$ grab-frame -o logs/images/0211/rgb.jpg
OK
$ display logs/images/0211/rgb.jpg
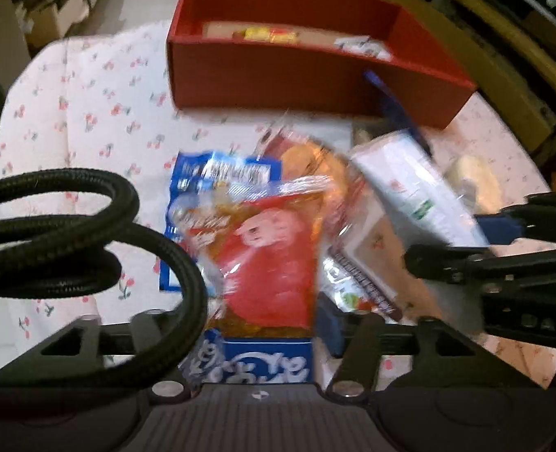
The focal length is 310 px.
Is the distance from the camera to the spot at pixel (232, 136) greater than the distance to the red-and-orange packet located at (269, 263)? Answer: yes
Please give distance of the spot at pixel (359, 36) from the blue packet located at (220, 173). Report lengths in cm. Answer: 32.6cm
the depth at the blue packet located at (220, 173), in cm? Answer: 17.9cm
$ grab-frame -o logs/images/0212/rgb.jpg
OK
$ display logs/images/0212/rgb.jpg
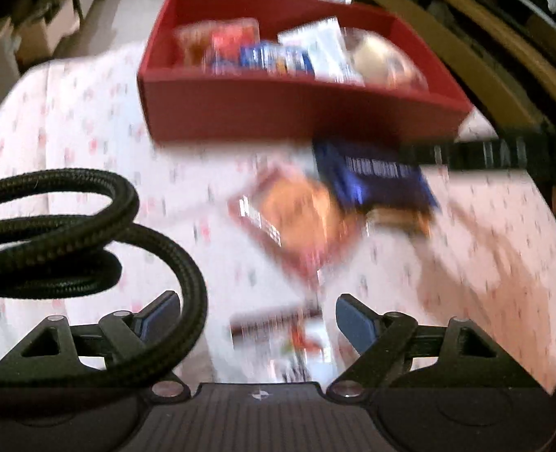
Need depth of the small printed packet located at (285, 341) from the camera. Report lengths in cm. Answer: 17.5cm
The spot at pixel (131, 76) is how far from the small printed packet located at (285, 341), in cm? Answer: 28.5cm
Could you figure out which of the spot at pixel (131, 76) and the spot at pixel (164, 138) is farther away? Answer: the spot at pixel (131, 76)
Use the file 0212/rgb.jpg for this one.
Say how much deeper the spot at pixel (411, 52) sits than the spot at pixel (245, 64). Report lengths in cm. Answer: 6.1cm
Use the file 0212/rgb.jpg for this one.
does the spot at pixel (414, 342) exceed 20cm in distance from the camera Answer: no
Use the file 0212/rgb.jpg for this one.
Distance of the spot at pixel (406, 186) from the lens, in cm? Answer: 22.3cm
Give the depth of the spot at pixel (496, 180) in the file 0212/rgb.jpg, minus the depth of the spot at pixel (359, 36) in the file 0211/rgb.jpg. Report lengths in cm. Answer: -6.0cm
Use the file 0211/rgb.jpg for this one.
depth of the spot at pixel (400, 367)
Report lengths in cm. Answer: 17.1cm
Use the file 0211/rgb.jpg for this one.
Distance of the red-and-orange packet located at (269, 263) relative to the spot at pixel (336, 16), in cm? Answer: 35.9cm
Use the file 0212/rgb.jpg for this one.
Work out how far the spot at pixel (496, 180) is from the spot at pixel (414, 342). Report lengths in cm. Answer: 31.3cm
